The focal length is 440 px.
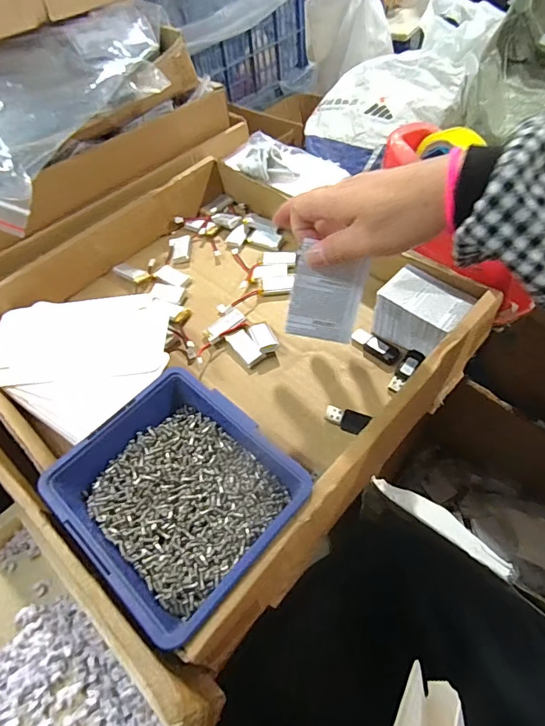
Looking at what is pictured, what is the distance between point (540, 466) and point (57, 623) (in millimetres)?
809

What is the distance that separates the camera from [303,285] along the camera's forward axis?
0.32 meters

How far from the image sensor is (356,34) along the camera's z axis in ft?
4.63

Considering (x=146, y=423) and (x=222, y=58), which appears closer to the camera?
(x=146, y=423)

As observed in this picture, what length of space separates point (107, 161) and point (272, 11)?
122.7cm

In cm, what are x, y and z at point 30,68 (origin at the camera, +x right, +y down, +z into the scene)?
(-23.1, -28.2, 41.6)

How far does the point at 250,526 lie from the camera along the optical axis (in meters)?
0.29

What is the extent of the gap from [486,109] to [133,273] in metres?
1.01

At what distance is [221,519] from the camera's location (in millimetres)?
301

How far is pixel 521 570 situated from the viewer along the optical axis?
0.83m

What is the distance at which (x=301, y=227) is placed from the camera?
0.31m

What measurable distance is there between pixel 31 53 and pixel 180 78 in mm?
154

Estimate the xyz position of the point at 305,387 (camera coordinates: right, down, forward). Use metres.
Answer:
(0.030, 0.021, 0.386)

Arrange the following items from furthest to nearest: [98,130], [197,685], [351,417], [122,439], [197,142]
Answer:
[197,142] → [98,130] → [351,417] → [122,439] → [197,685]

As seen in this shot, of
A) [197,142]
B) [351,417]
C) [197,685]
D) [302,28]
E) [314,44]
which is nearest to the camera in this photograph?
[197,685]

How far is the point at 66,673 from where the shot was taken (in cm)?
27.9

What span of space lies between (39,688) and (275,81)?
1.71 meters

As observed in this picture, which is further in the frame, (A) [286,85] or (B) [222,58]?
(A) [286,85]

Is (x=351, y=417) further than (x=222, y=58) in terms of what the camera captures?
No

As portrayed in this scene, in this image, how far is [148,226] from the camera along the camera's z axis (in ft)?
1.68

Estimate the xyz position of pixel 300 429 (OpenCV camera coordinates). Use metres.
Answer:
(0.024, 0.054, 0.362)

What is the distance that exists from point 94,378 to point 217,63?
1.31 metres

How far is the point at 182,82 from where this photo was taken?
51.1cm
